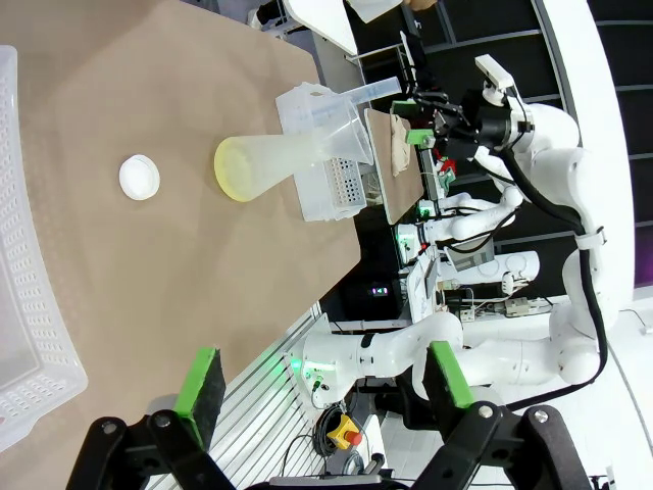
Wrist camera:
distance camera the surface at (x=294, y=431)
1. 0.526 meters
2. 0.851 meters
2.
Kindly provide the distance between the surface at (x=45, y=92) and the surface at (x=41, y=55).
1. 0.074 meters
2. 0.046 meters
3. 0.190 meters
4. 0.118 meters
2.
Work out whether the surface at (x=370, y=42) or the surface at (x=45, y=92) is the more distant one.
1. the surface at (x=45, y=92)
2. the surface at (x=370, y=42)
2.
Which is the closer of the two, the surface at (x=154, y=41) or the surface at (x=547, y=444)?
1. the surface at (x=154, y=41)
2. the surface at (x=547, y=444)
2.
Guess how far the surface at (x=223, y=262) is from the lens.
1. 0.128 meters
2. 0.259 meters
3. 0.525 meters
3.
